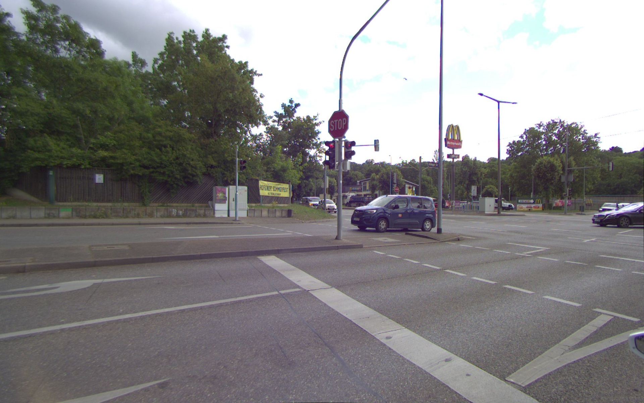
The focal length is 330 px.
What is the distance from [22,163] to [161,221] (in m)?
6.87

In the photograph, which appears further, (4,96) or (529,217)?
(529,217)

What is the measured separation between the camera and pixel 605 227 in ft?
57.4

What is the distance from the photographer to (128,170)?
16809 mm

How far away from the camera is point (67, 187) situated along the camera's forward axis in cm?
1631

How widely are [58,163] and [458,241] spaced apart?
18.7 meters

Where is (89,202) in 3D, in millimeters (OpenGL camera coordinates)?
(-11713, 73, -16458)

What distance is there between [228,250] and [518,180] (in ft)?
228

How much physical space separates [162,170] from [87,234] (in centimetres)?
751

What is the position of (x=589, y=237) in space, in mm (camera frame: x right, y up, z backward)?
(10920, -1325, -13595)

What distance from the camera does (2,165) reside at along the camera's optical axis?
51.2 feet

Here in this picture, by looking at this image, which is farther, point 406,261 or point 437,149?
point 437,149

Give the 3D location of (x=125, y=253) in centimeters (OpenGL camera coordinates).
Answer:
(-430, -103, -712)

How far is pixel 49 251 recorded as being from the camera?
22.6 feet

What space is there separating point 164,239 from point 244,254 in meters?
3.56

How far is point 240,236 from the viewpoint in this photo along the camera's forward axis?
37.0 feet

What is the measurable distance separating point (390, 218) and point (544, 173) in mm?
49093

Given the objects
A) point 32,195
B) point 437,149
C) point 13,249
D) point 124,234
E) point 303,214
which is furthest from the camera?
point 303,214

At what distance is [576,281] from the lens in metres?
6.48

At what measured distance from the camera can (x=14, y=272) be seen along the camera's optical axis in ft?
18.8

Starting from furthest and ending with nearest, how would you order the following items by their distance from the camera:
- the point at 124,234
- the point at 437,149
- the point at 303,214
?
1. the point at 303,214
2. the point at 437,149
3. the point at 124,234

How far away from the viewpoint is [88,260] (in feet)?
20.9

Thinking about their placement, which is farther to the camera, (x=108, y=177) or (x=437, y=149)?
(x=108, y=177)
